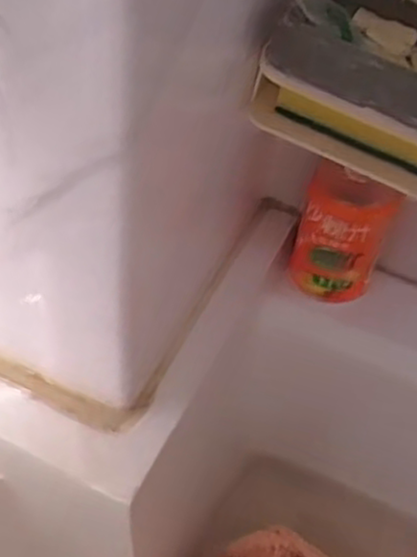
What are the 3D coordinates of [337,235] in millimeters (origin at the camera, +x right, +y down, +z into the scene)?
(89, -30, 532)

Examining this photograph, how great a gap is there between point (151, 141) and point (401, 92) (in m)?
0.162

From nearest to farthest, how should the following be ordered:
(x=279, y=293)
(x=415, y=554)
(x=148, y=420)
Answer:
1. (x=148, y=420)
2. (x=279, y=293)
3. (x=415, y=554)

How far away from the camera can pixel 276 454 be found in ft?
2.192

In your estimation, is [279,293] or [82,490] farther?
[279,293]

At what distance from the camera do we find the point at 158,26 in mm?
435

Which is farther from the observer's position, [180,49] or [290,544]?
[290,544]

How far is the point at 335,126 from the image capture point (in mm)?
444

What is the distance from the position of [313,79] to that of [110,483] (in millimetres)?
258

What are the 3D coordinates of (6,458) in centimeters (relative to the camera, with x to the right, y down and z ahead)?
(-12.6, 11.2, 47.6)

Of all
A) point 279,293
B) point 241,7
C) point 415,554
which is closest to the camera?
point 241,7

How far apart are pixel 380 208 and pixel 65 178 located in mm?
237

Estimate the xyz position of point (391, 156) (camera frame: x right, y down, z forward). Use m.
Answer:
(0.106, -0.071, 0.449)

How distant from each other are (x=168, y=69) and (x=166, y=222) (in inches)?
4.34

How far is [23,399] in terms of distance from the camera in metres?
0.483

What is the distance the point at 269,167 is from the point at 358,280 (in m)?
0.113

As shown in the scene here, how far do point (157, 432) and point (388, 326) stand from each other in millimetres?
209

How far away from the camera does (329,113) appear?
0.435 m

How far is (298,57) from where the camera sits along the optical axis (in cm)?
40.7

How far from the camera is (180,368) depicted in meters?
0.560

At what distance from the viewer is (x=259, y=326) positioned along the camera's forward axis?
57.9cm

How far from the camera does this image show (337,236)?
1.749 feet
